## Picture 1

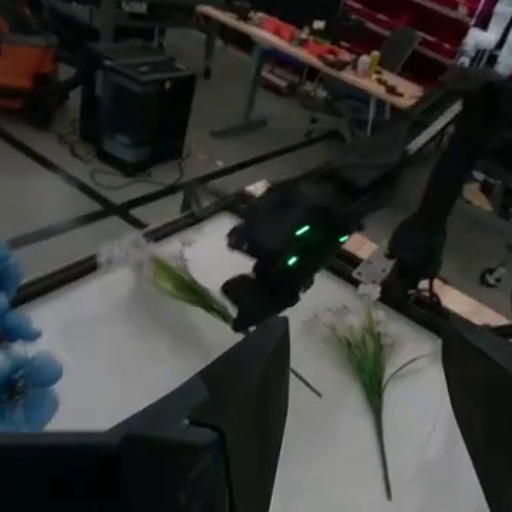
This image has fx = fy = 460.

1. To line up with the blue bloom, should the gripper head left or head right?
Left.
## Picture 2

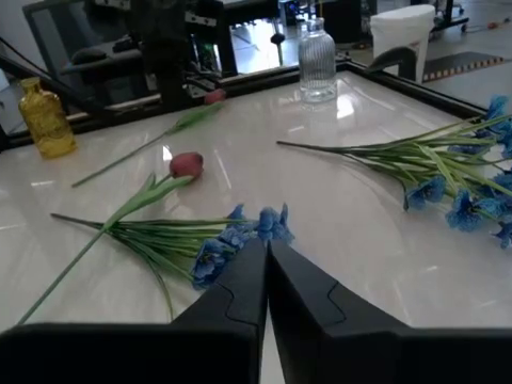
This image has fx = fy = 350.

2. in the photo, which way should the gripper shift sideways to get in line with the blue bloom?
Right.
